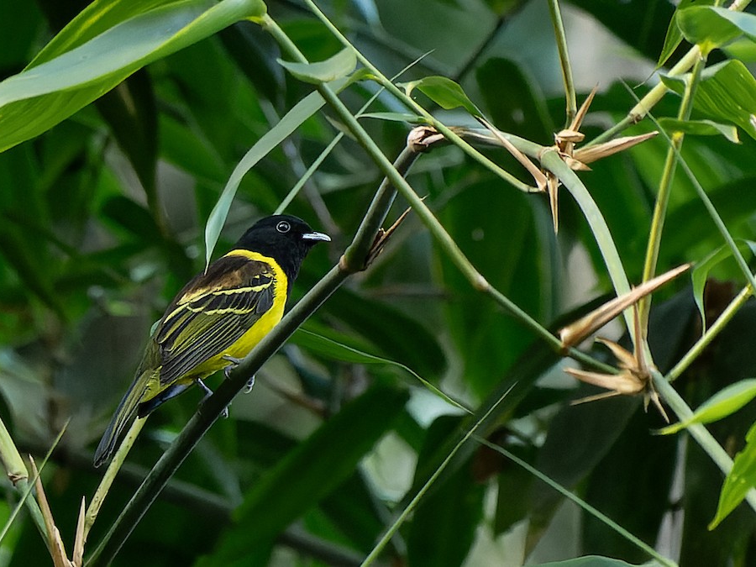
how far apart the perched bird @ column 216, row 317 and the surface at column 272, row 262
In cm, please. 6.9
Say the depth of the perched bird @ column 216, row 317. In cm, please. 76.4
Could you estimate how much farther the surface at column 231, row 288 is from the camera than the surface at column 742, row 89 in cm? 21.3
Which is the more distant of the surface at column 649, row 438 and the surface at column 272, row 262? surface at column 649, row 438
I'd like to know the distance between the surface at column 231, row 288 and the surface at column 649, row 438. In cm, please. 32.2
